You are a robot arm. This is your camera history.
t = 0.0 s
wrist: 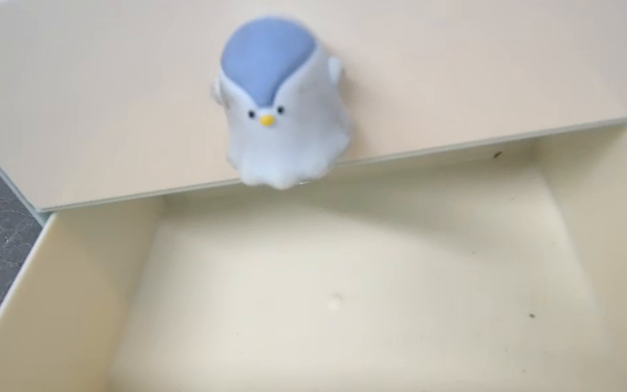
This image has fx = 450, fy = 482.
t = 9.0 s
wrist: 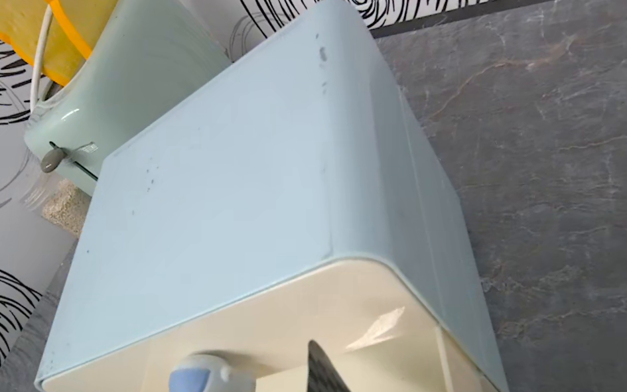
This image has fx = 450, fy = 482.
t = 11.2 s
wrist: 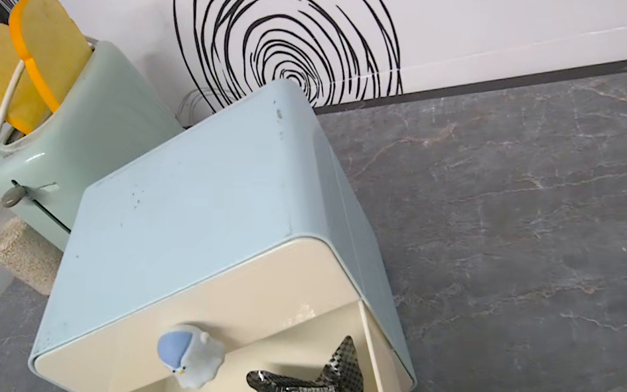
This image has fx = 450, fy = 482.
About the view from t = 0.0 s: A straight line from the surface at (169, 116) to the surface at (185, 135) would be 0.2 in long.
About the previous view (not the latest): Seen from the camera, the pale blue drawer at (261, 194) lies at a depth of 6.2 in.
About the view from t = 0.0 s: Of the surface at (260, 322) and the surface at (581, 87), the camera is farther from the surface at (260, 322).
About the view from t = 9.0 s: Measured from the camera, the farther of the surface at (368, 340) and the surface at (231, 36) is the surface at (231, 36).
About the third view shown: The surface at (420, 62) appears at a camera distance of 20.5 in.
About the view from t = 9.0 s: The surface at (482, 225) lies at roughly 11.5 in from the camera.
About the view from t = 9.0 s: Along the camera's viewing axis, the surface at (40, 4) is 18.6 in out.
